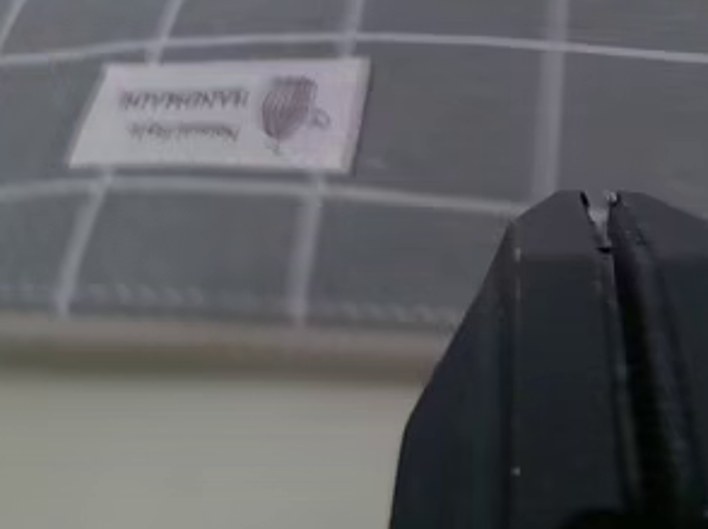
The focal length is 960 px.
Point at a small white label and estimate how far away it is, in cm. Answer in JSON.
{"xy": [220, 114], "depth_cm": 17.6}
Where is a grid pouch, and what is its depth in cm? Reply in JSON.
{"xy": [340, 119], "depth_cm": 17.4}
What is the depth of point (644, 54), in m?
0.182
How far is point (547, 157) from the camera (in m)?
0.167
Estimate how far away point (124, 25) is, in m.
0.197
